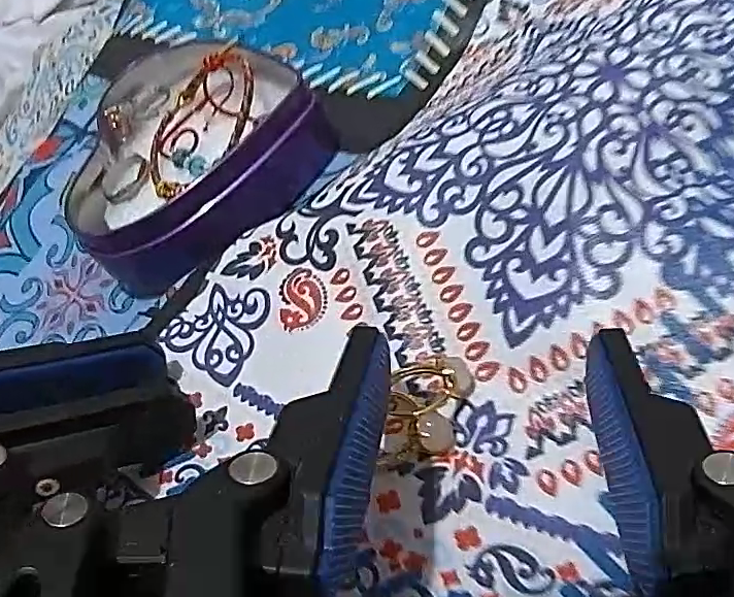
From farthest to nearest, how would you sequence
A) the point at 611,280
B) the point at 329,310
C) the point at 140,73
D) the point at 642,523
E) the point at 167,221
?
the point at 140,73, the point at 167,221, the point at 329,310, the point at 611,280, the point at 642,523

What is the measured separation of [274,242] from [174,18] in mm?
194

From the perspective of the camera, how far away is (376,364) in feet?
0.383

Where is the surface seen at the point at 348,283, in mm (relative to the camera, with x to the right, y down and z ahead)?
(-4, -4, 158)

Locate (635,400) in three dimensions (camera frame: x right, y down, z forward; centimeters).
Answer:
(4.1, 1.7, 9.3)

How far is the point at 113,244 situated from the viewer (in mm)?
202

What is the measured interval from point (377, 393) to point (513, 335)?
37 mm

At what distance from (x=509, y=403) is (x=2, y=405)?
4.57 inches

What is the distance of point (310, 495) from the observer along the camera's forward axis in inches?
3.23

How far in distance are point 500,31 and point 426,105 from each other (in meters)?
0.047

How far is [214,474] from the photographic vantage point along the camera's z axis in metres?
0.085

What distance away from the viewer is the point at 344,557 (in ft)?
0.273

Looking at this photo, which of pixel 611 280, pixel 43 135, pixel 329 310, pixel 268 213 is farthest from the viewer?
pixel 43 135

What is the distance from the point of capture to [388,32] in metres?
0.254

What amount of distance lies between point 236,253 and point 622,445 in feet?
0.400

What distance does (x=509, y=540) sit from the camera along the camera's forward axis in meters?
0.113

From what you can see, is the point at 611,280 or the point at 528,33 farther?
the point at 528,33

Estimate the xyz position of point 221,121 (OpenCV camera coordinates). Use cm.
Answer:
(-5.6, -6.4, 22.6)

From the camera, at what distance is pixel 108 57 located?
0.994 feet

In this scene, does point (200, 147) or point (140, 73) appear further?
point (140, 73)

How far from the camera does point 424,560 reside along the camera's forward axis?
4.51 inches

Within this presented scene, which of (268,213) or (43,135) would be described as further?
(43,135)

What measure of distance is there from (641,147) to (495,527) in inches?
3.68
